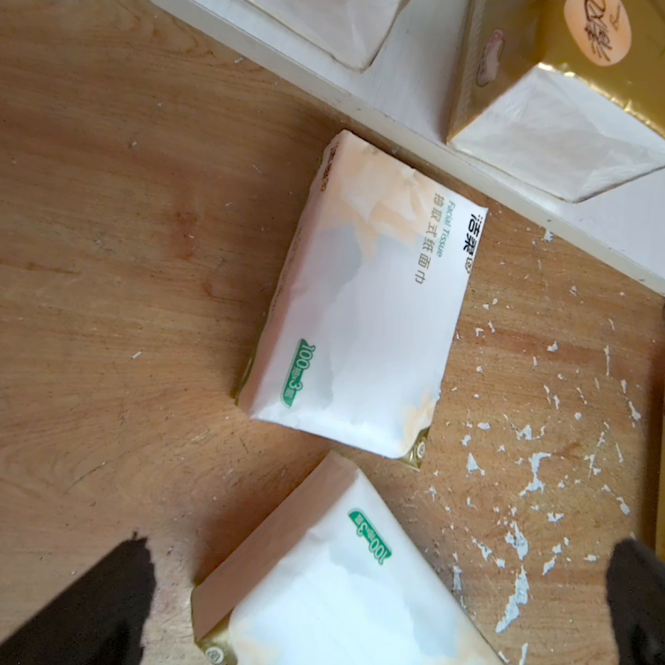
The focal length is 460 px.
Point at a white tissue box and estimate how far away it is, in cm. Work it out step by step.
Location: (349, 361)
Edges: (326, 437), (406, 166)
Span in pixels = sqrt((406 - 326)^2 + (437 - 166)^2) = 283 px
True span ≈ 12.9 cm
Depth = focal length * true span / span in pixels = 460 * 12.9 / 283 = 21.0 cm
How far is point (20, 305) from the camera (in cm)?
20.7
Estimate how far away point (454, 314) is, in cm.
23.5
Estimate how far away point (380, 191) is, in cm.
22.2
